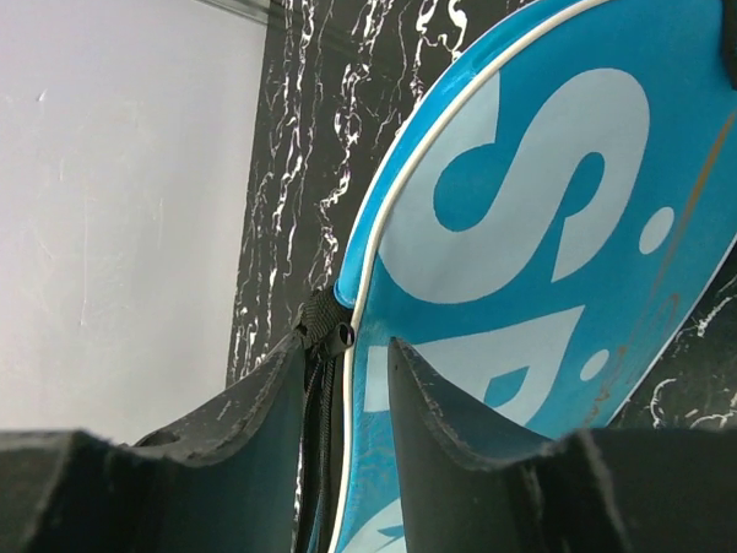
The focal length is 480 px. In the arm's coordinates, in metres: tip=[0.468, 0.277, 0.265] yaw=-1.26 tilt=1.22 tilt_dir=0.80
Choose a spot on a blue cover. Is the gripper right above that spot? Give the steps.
Blue cover: pixel (561, 228)
Where the gripper would land: (448, 346)
Gap right in the image ~ 0.032 m
Gap up in the image ~ 0.042 m
Image right, in the arm's axes = (cos(yaw), sin(yaw)) = (cos(-1.26), sin(-1.26)) = (0.306, -0.952)
Image up, in the arm's axes = (-sin(yaw), cos(yaw)) = (0.952, 0.306)
Move = gap right * image right + gap up * image up = 0.032 * (0.306, -0.952) + 0.042 * (0.952, 0.306) = (0.050, -0.018) m
Target = tip + move = (0.468, 0.277) + (0.050, -0.018) = (0.518, 0.259) m
Distance to move = sqrt(0.050**2 + (-0.018)**2) = 0.053 m
Lined up (within 0.02 m)? 0.053 >= 0.02, so no
